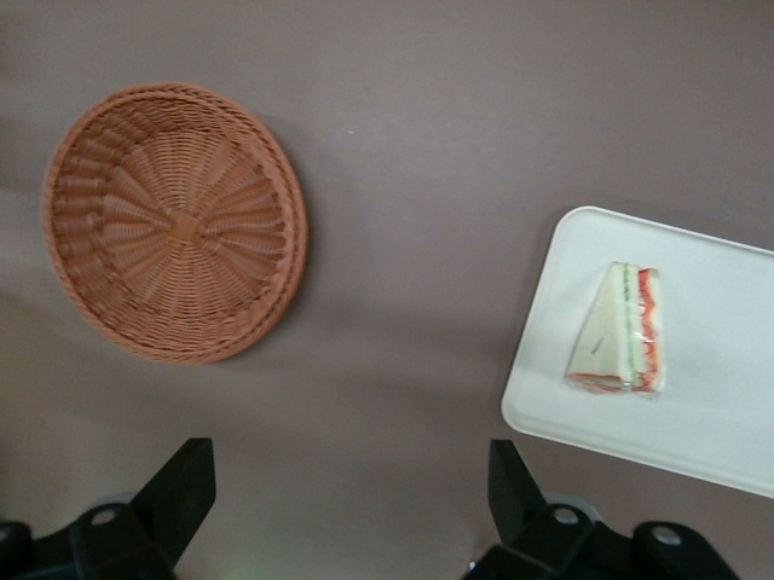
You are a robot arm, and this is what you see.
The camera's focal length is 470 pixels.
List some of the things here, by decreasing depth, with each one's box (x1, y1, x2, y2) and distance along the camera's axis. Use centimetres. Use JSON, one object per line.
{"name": "round wicker basket", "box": [42, 83, 307, 364], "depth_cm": 53.4}
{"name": "white tray", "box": [502, 207, 774, 498], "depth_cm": 53.0}
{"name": "wrapped sandwich", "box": [566, 262, 664, 394], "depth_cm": 44.3}

